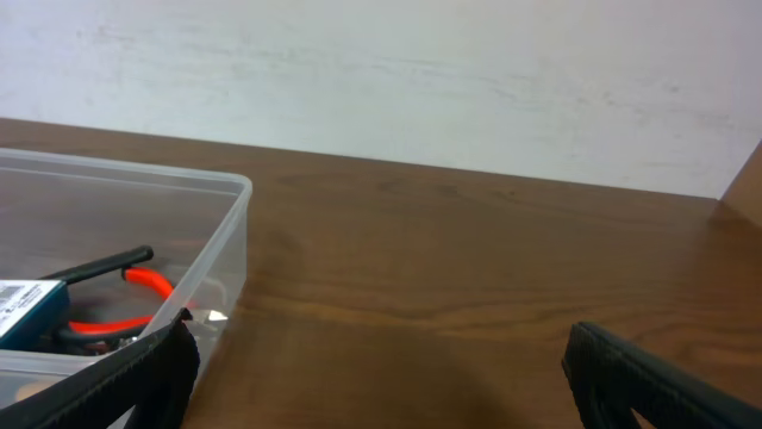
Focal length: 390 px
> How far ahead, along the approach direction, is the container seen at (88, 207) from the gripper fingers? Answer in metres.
0.227
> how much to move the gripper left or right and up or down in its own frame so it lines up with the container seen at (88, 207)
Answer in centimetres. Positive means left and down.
(25.0, 6.2)
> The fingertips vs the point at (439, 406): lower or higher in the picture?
higher
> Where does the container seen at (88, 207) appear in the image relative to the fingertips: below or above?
above
